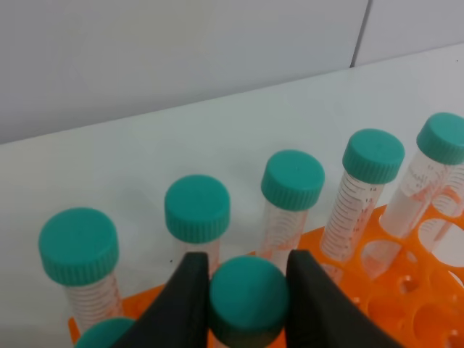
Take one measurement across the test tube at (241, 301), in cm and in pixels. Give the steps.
True size ≈ 1.8 cm
Opposite edges: (209, 301), (288, 301)
Apparent size = 288 − 209 = 79 px
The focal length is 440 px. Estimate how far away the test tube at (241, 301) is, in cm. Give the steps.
Depth = focal length × true size / apparent size = 440 × 1.8 / 79 = 10.0 cm
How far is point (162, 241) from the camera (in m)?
0.296
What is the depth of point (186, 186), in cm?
15.2
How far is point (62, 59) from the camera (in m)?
0.335
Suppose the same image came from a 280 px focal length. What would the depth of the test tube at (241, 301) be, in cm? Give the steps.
Depth = focal length × true size / apparent size = 280 × 1.8 / 79 = 6.4 cm
